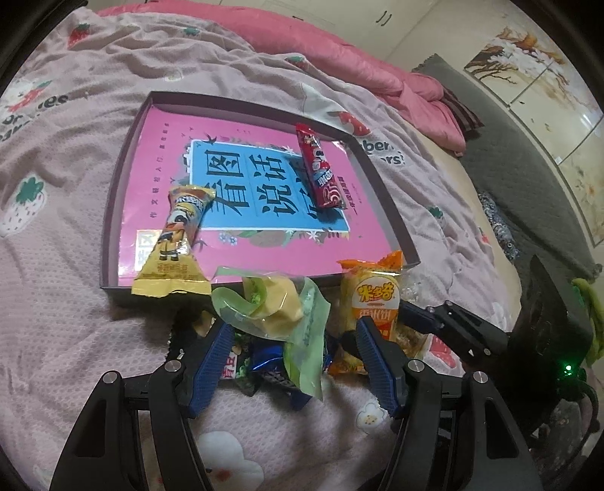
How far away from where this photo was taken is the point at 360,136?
0.373 m

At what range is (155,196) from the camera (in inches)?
6.34

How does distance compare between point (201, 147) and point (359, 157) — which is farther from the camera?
point (359, 157)

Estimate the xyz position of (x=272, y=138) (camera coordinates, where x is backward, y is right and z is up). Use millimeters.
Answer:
(-269, -32, 154)

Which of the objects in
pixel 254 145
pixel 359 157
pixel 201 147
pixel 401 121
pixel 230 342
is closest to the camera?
pixel 230 342

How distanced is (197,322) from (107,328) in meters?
0.062

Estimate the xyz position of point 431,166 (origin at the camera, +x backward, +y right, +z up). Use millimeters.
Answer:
(-496, 347, 238)

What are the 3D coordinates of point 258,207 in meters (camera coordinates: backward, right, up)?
(-0.208, -0.036, 0.047)

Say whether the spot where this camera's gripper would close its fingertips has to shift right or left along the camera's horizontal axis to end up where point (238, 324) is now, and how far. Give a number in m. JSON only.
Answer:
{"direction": "left", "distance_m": 0.028}

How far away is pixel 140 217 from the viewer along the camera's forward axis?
0.147 m

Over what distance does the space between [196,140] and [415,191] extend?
359 millimetres

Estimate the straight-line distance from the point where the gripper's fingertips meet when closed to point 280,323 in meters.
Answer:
0.017

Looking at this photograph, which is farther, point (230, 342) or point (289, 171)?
point (289, 171)

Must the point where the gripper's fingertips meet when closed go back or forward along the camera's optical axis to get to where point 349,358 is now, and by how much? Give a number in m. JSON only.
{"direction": "forward", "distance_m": 0.036}

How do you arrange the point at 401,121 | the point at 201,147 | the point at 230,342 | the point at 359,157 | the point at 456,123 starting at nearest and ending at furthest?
1. the point at 230,342
2. the point at 201,147
3. the point at 359,157
4. the point at 401,121
5. the point at 456,123

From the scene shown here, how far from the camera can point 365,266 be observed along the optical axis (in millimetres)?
168

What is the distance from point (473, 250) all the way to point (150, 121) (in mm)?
636

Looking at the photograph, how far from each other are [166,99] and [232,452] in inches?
13.24

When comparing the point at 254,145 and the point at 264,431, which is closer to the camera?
the point at 264,431

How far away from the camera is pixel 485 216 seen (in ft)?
2.931

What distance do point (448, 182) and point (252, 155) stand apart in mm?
533

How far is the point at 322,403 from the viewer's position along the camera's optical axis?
157 millimetres

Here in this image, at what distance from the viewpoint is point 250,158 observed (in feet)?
0.766

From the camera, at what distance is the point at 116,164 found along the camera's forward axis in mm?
123

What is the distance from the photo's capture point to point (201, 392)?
0.070 meters

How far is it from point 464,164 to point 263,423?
177.0cm

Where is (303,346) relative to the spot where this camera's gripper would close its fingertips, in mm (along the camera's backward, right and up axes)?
(-1, 4, -18)
